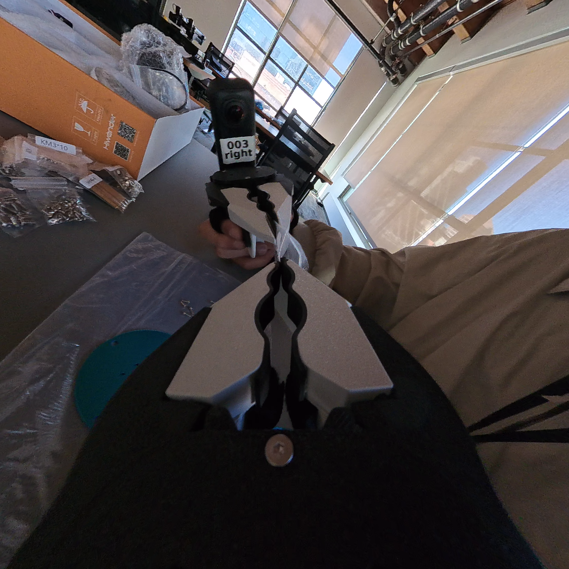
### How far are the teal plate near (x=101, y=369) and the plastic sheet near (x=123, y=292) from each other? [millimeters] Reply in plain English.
I'd say 70 mm.

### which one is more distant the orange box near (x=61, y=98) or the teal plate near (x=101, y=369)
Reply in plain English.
It's the orange box.

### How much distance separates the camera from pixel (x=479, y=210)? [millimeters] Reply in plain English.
Approximately 1945 mm.

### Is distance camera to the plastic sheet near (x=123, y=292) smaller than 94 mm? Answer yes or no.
No

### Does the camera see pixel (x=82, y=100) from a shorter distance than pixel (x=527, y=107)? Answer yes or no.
Yes

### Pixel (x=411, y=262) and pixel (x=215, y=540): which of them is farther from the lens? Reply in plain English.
Pixel (x=411, y=262).

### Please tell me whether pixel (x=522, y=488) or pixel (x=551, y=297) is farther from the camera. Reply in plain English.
Pixel (x=551, y=297) sits farther back.

